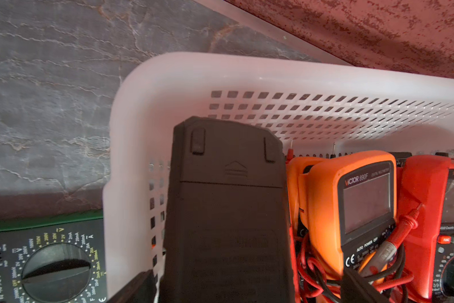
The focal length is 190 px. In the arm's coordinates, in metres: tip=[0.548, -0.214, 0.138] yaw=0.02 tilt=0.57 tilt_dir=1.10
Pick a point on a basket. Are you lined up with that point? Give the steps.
Basket: pixel (361, 109)
Where the gripper would land: (246, 280)
Error right in the picture ≈ 0.115 m
Error up in the picture ≈ 0.101 m
Picture right, in the arm's axes = (cos(yaw), sin(yaw)) = (cos(0.02), sin(0.02)) = (1.000, 0.020)
Picture up, in the arm's axes = (-sin(yaw), cos(yaw)) = (-0.020, 1.000)
Move = error right · picture right + error up · picture up = 0.115 · (1.000, 0.020) + 0.101 · (-0.020, 1.000) = (0.113, 0.103) m
Goal = tip + move = (0.548, -0.214) + (0.113, 0.103) = (0.661, -0.111) m
Distance to move = √(0.113² + 0.103²) = 0.153 m
Lined up (within 0.02 m)? 0.153 ≥ 0.02, so no
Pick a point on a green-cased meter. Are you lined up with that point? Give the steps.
Green-cased meter: pixel (41, 285)
Where the gripper would land: (246, 280)
Error right in the picture ≈ -0.136 m
Error up in the picture ≈ -0.031 m
Picture right, in the arm's axes = (cos(yaw), sin(yaw)) = (cos(0.02), sin(0.02)) = (1.000, 0.020)
Picture up, in the arm's axes = (-sin(yaw), cos(yaw)) = (-0.020, 1.000)
Move = error right · picture right + error up · picture up = -0.136 · (1.000, 0.020) + (-0.031) · (-0.020, 1.000) = (-0.135, -0.034) m
Goal = tip + move = (0.548, -0.214) + (-0.135, -0.034) = (0.413, -0.248) m
Distance to move = √((-0.135)² + (-0.034)²) = 0.139 m
Lined up (within 0.02 m)? 0.139 ≥ 0.02, so no
